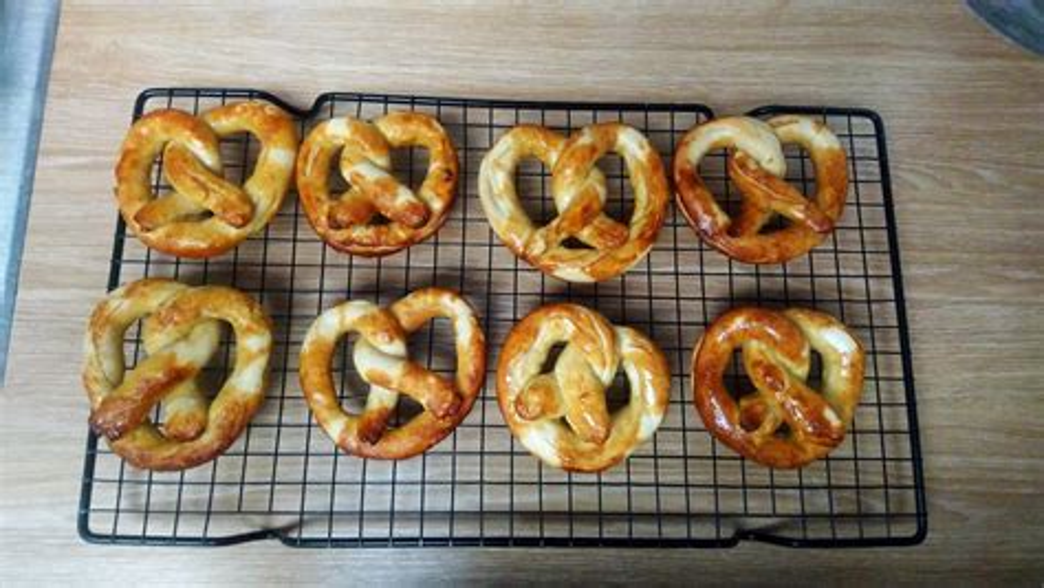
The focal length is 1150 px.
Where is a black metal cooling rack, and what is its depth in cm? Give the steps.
Pixel: (503, 294)
Endpoints: (87, 445), (906, 353)
Size in the image = √((906 - 87)² + (445 - 353)²) = 824 px
True size ≈ 40.3 cm
Depth = focal length · true size / size in the image = 1150 · 40.3 / 824 = 56.2 cm
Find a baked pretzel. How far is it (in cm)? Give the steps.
Pixel: (172, 371)
Endpoints: (126, 459), (221, 287)
Size in the image = √((221 - 126)² + (459 - 287)²) = 196 px
True size ≈ 9.1 cm
Depth = focal length · true size / size in the image = 1150 · 9.1 / 196 = 53.4 cm
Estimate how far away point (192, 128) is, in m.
0.565
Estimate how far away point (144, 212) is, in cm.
55.3
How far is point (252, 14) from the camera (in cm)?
63.6
